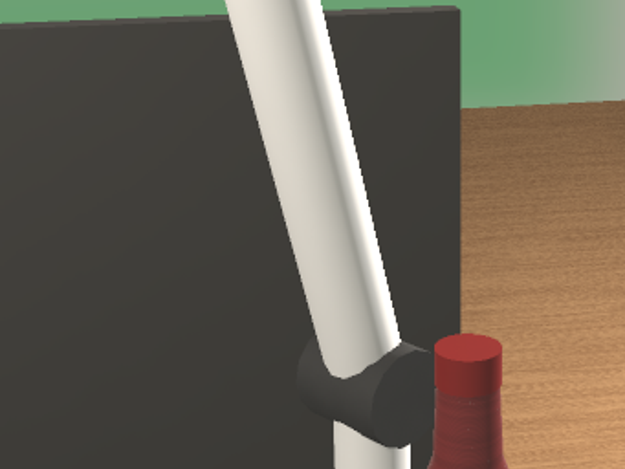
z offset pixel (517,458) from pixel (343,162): 1890 millimeters.
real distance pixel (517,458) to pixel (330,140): 1989 millimeters.
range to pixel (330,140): 650 millimeters.
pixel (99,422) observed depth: 958 millimeters.
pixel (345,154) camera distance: 659 millimeters.
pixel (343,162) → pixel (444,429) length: 139 millimeters.
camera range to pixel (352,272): 681 millimeters.
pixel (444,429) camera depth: 603 millimeters.
